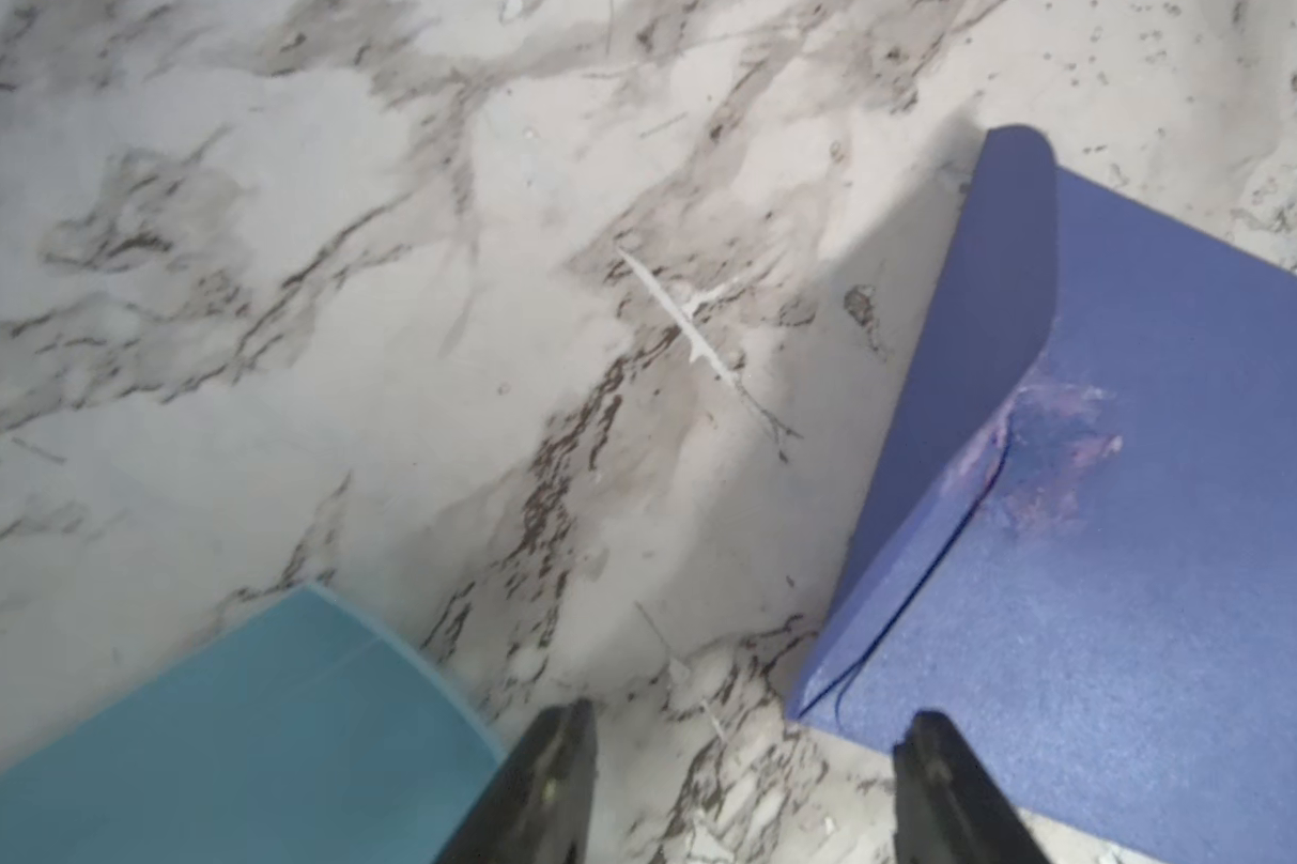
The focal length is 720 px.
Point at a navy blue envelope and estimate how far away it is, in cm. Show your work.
Location: (1136, 546)
Edges: (1060, 819), (1255, 258)
Size in pixels = sqrt((1255 - 1060)**2 + (819 - 258)**2) = 594 px
True size ~ 11.0 cm
Depth = focal length * true size / size in pixels = 720 * 11.0 / 594 = 13.3 cm
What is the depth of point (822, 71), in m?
0.14
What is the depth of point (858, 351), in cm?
13.7
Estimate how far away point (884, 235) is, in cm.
14.1
